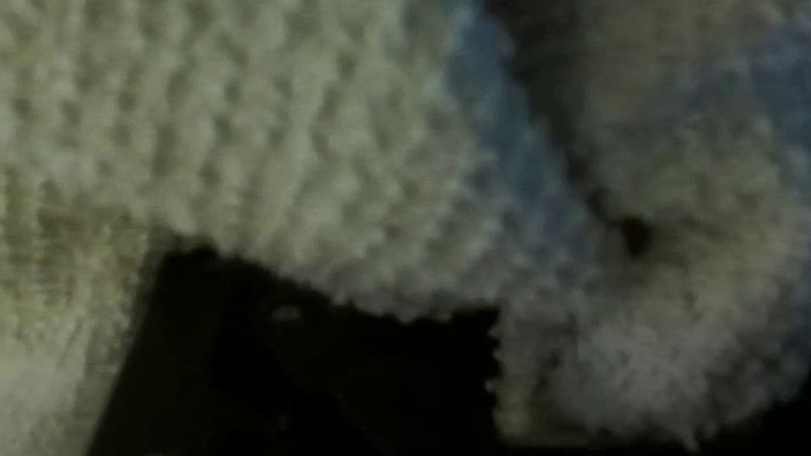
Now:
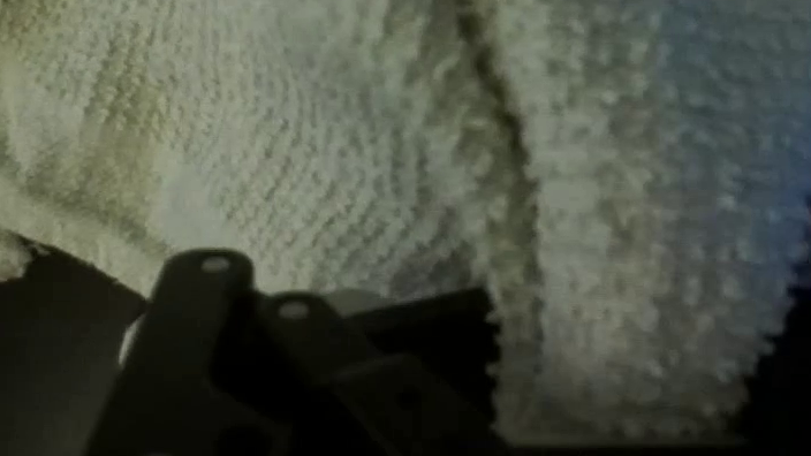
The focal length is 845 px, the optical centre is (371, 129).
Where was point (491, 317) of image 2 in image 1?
moved
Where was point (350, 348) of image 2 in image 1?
on the gripper
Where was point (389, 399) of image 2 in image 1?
on the gripper
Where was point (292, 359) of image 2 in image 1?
on the gripper
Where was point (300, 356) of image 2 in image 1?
on the gripper
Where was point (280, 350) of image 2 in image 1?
on the gripper
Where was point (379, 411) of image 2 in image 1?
on the gripper
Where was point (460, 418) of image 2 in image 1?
on the gripper
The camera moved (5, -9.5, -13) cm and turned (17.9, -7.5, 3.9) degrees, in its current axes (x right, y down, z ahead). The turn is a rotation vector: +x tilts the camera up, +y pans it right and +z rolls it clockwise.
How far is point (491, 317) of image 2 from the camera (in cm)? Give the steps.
Match in image 1: it moved, so can't triangulate
Depth by eye ≈ 12.0 cm
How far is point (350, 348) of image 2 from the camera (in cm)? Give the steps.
Match in image 1: it moves with the camera, so can't triangulate
Depth by eye ≈ 10.6 cm
